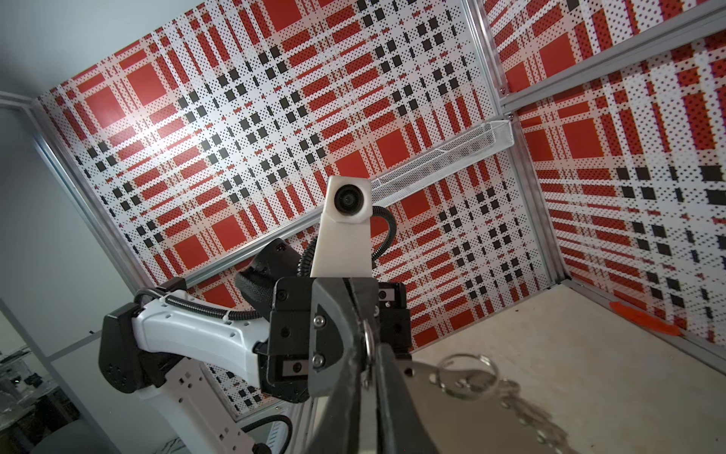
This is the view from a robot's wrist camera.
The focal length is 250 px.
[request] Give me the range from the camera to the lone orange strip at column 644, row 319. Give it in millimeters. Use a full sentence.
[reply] Looking through the camera, the lone orange strip at column 644, row 319 is about 495 millimeters away.
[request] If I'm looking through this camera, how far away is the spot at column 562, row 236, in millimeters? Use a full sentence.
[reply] From where the picture was taken, the spot at column 562, row 236 is about 656 millimeters away.
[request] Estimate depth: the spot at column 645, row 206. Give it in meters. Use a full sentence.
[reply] From the viewpoint of this photo, the spot at column 645, row 206 is 0.434 meters away.
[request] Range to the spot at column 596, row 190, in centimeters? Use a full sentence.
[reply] Looking through the camera, the spot at column 596, row 190 is about 50.9 centimeters away.
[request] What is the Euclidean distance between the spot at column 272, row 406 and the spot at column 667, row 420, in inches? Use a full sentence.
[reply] The segment joining the spot at column 272, row 406 and the spot at column 667, row 420 has a length of 33.7 inches.
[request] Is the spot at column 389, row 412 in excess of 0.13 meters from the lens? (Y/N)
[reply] N
